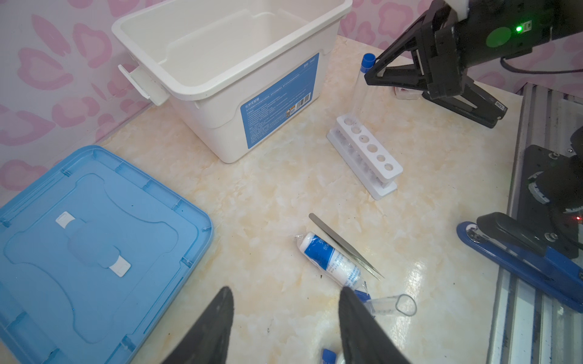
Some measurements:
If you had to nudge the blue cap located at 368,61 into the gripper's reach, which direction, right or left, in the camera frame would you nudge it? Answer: Left
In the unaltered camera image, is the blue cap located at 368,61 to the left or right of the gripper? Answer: Right
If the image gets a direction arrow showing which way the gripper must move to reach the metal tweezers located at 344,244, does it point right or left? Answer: Right
